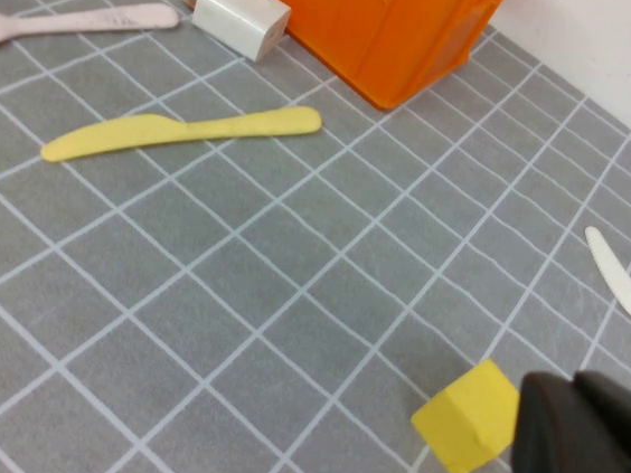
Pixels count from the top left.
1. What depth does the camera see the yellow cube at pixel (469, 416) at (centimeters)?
30.5cm
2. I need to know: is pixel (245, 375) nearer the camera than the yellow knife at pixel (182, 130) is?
yes
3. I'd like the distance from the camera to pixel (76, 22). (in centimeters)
42.6cm
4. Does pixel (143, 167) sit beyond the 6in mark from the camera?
yes
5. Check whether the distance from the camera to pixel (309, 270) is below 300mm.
no
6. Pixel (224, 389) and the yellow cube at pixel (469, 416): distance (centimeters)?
11.0cm
